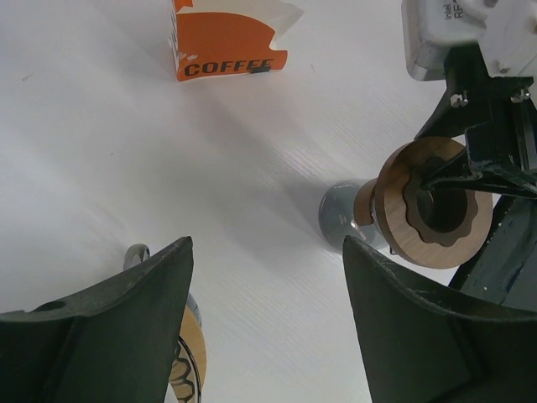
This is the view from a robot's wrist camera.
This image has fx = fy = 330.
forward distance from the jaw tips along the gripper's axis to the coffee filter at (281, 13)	23.7 cm.
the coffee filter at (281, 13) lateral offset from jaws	Right: 1.2 cm.
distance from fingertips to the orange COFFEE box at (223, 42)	23.4 cm.
